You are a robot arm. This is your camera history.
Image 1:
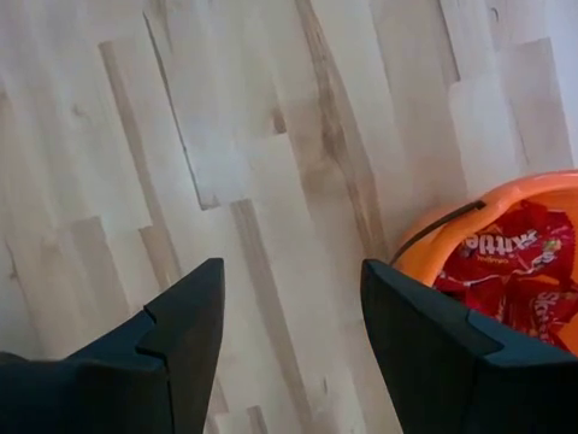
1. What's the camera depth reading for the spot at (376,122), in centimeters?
32.4cm
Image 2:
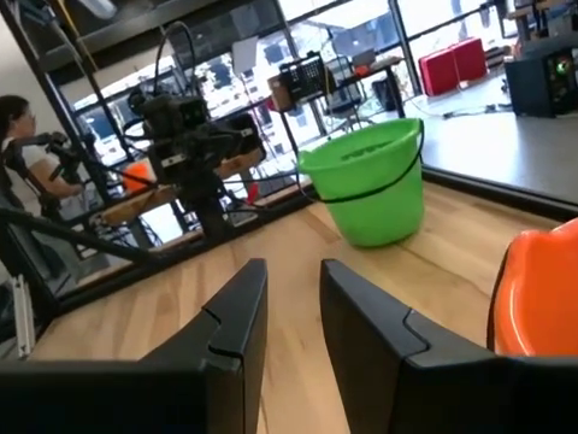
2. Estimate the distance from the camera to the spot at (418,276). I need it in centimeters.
42.5cm
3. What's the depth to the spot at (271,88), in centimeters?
416.4cm
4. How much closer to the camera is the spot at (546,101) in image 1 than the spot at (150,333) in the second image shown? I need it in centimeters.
21.4cm
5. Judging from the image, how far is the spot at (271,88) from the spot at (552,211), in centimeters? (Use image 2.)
399.9cm
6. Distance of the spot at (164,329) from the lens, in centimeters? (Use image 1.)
6.6cm
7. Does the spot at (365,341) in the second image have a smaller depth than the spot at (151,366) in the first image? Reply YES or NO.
NO
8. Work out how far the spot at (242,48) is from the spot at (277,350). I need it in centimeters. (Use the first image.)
25.7cm
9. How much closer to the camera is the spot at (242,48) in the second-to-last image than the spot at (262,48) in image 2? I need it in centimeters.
394.5cm
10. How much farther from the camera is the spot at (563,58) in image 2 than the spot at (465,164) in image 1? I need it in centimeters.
273.8cm
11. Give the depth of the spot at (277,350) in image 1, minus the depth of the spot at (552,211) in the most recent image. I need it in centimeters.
-8.5cm
